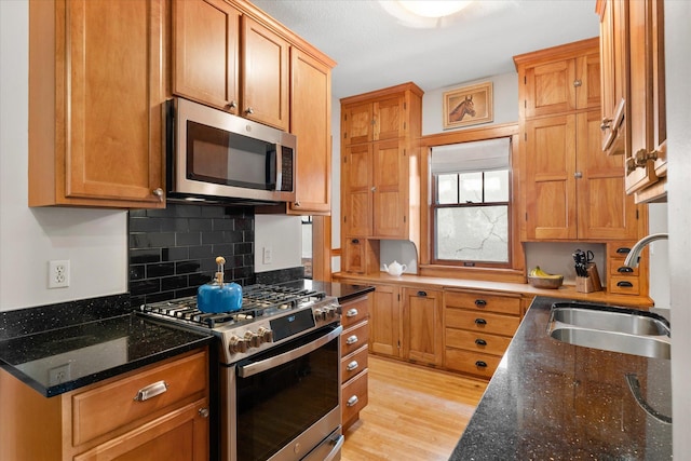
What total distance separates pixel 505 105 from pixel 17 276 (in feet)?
12.5

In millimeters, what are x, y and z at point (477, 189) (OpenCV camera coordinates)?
(1375, -426, 3791)

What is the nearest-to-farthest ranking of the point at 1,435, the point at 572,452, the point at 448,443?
the point at 572,452 → the point at 1,435 → the point at 448,443

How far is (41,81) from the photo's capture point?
1.39m

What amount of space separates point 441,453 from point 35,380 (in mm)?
2061

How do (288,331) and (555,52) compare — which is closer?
(288,331)

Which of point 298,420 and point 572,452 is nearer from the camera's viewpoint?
point 572,452

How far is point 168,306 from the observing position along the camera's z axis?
1.79 metres

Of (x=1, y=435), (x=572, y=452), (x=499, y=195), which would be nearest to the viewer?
(x=572, y=452)

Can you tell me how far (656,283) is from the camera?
2.53m

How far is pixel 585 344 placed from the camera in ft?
5.37

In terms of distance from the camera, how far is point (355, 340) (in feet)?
7.91

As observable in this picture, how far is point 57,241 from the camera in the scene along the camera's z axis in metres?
1.54

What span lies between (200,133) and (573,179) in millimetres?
2853

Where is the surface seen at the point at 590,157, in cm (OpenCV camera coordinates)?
(196, -59, 293)

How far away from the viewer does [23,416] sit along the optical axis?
123 centimetres

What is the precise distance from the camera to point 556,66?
121 inches

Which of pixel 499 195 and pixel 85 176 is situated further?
pixel 499 195

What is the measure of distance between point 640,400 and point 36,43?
2.34 metres

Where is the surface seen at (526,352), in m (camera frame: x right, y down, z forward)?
(0.65, 0.44, 1.31)

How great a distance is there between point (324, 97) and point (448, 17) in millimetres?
1022

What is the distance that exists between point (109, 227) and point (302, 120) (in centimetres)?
127

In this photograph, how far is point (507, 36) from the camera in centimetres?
281
